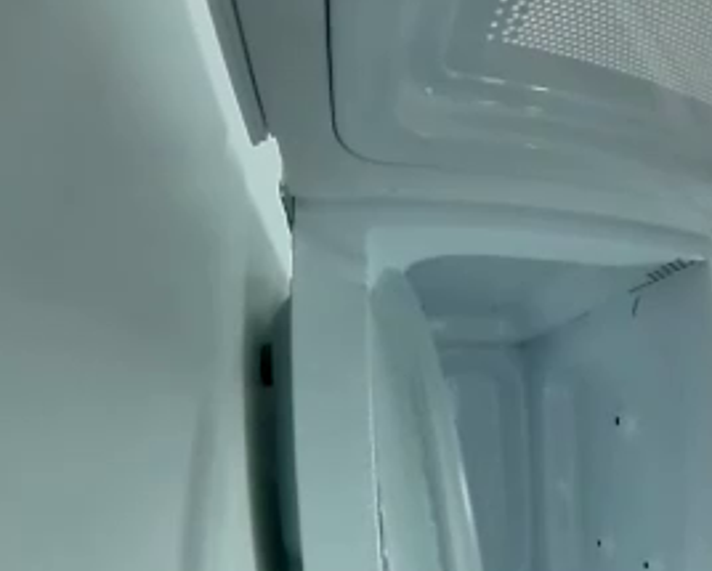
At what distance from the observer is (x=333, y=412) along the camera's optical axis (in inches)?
5.74

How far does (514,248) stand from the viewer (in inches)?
6.94

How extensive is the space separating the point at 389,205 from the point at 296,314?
5.4 centimetres

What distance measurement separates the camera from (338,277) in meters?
0.16

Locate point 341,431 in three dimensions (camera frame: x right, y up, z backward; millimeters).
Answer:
(-7, -53, -143)

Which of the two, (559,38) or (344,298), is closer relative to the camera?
(559,38)

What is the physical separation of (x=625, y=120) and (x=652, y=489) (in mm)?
239

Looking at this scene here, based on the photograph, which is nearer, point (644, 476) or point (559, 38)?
point (559, 38)

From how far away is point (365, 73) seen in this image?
105 millimetres

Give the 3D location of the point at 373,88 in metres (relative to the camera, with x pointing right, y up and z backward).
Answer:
(0.003, 0.053, -0.110)

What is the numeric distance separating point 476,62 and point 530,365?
35.9cm

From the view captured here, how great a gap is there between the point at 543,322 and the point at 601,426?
0.371 ft

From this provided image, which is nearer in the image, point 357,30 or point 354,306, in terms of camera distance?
point 357,30

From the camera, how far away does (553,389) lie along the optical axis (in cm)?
36.3

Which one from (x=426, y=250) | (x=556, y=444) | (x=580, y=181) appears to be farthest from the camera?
(x=556, y=444)

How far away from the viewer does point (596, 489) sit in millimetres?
274

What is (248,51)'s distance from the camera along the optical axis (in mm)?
97

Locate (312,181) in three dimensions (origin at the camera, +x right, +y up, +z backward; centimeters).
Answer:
(-1.5, 3.6, -14.6)

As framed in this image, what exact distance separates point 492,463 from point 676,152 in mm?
352

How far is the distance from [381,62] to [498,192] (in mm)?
68

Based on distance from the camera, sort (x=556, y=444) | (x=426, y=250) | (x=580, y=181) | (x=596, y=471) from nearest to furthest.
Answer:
(x=580, y=181) → (x=426, y=250) → (x=596, y=471) → (x=556, y=444)

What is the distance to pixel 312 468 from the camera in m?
0.14

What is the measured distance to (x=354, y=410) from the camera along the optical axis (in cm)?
14.5
